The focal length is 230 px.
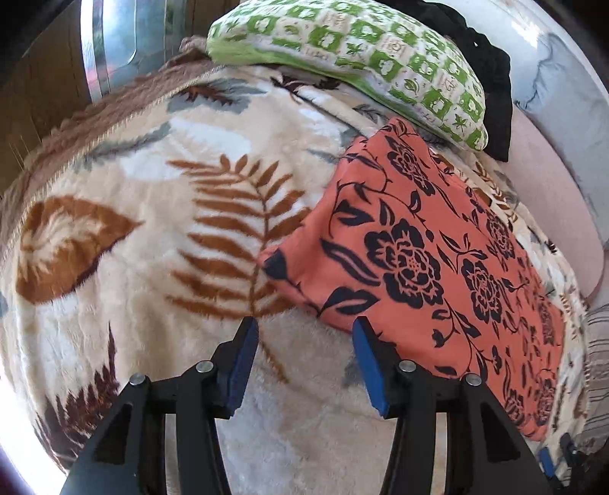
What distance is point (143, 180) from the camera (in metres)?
0.160

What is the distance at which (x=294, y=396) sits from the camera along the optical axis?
4.69 inches

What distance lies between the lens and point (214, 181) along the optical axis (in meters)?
0.177

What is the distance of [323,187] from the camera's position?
20.2 cm

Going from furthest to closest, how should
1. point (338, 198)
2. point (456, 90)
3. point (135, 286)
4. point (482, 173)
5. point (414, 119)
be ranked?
point (482, 173) > point (414, 119) > point (456, 90) > point (338, 198) > point (135, 286)

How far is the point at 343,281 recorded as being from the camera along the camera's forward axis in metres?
0.136

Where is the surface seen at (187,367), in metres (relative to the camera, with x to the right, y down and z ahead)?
(-0.065, 0.059, 0.109)

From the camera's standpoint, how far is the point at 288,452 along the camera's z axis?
101 millimetres

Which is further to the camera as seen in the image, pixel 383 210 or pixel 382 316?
pixel 383 210

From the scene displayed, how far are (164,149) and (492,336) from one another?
0.367 metres

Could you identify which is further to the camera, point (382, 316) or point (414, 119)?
point (414, 119)

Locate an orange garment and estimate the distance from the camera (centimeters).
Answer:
[437,259], 17.3 centimeters

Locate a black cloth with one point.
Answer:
[491, 88]

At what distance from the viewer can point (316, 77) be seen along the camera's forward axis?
0.944 feet

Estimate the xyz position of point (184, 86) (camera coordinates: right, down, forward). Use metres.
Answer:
(-0.180, -0.263, 0.241)

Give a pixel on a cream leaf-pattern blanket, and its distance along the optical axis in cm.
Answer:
(152, 229), 14.1 cm

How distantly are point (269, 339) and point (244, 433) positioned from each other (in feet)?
0.196

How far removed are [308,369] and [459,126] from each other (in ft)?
1.247

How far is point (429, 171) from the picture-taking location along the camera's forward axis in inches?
8.97

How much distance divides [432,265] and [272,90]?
30.9cm
